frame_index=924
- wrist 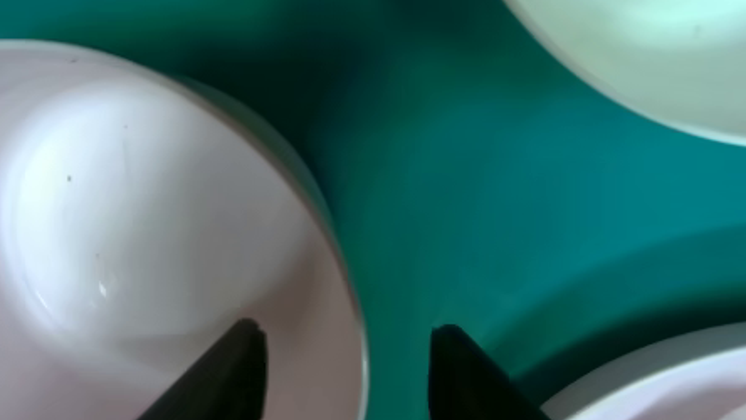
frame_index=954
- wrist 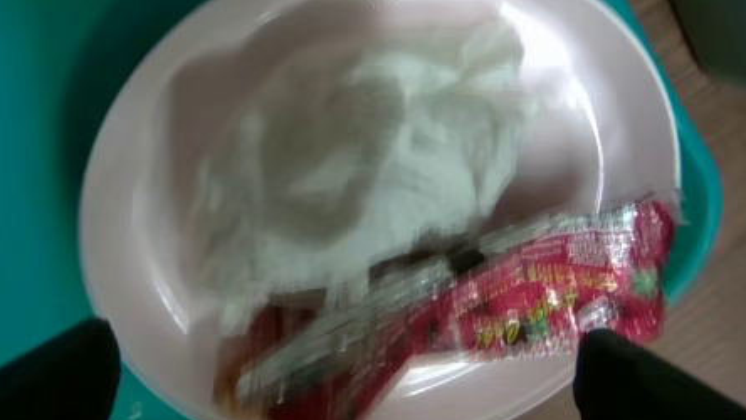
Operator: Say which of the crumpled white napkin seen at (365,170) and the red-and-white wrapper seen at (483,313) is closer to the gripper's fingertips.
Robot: Looks like the crumpled white napkin.
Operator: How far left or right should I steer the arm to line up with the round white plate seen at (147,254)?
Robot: Roughly 63 millimeters left.
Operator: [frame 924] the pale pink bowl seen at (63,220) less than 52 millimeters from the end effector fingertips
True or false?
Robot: false
